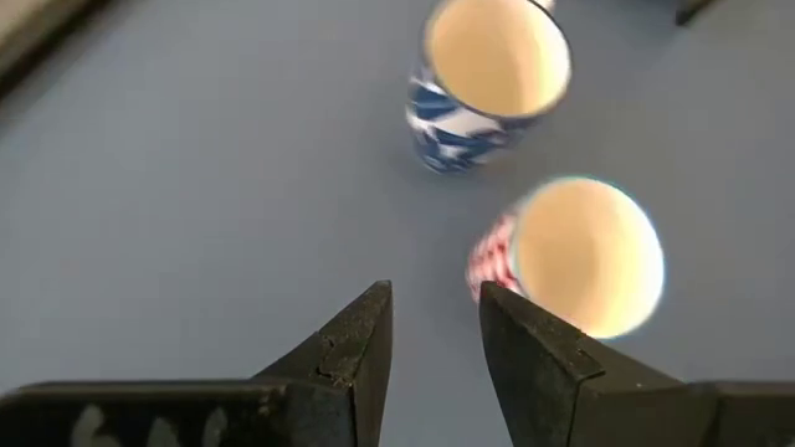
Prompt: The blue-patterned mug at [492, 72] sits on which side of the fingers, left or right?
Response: Right.

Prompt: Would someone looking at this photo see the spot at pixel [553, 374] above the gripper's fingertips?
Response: No.

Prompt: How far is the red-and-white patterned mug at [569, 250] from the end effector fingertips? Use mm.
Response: The red-and-white patterned mug at [569, 250] is 178 mm away.

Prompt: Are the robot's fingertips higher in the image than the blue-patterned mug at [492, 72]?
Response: No.

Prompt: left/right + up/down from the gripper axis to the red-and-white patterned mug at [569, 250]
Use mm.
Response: To line the gripper up with the red-and-white patterned mug at [569, 250] in its own frame, it should move 98 mm to the right and 47 mm down.

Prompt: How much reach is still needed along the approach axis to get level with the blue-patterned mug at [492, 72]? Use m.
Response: 0.174 m from the fingertips.

